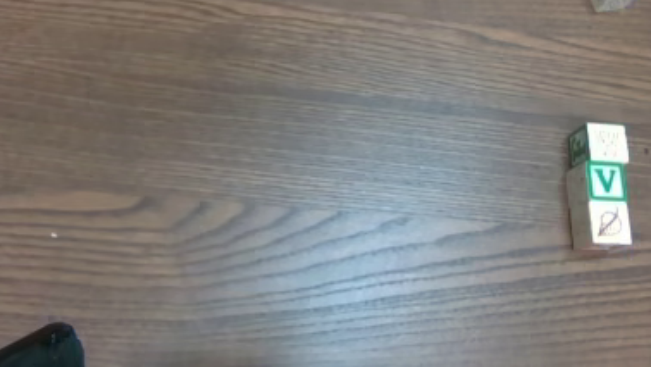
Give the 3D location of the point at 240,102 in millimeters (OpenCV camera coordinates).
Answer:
(-61, -59, 410)

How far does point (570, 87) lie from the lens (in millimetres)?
436

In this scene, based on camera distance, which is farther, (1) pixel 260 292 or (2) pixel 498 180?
(2) pixel 498 180

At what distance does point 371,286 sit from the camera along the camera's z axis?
38.3 centimetres

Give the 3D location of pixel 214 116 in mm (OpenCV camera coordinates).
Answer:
(-79, -48, 406)

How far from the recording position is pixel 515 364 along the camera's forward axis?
0.378 m

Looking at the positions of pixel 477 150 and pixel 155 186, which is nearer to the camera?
pixel 155 186

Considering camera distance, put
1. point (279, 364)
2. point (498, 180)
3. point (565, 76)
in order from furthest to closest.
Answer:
point (565, 76)
point (498, 180)
point (279, 364)

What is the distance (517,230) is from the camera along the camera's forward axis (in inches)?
15.84

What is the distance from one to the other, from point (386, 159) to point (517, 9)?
0.178m

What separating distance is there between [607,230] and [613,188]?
1.22 inches

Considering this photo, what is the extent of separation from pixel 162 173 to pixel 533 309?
275 millimetres

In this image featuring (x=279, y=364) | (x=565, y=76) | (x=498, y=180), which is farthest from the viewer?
(x=565, y=76)

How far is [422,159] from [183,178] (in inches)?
6.71

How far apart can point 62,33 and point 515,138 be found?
0.344m

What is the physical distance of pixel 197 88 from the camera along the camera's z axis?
410 millimetres

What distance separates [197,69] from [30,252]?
0.164 m

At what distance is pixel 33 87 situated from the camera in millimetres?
400

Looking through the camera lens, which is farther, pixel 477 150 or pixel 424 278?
pixel 477 150

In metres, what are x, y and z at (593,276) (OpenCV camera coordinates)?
(0.196, 0.068, 0.398)

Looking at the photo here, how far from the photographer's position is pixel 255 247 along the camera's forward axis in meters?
0.384

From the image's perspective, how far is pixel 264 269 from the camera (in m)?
0.381

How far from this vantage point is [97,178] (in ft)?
1.272
